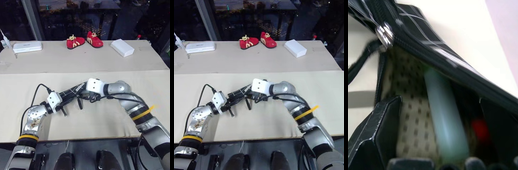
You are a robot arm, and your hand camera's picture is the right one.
From where the camera sits, does point x=367, y=140 lie nearer than the light-green highlighter at x=444, y=117?
Yes
Which is nearer to the camera, would you say: point x=385, y=40 or point x=435, y=80?
point x=385, y=40
please estimate depth for point x=372, y=10
Measure in metres. Leave out the unit.
0.084
Judging from the image, how far is point x=379, y=98 from point x=435, y=80? Measure in metres. Leave out the unit.
0.045
How much distance lies between the light-green highlighter at x=444, y=117 and point x=372, y=10, point to point? Measure in metres. Leave out the unit.
0.082
How far away from the viewer does point x=379, y=98 sit? Measure in metres. Leave out the unit.
0.105
how about point x=446, y=148, is it farther than 0.05 metres from the camera
Yes
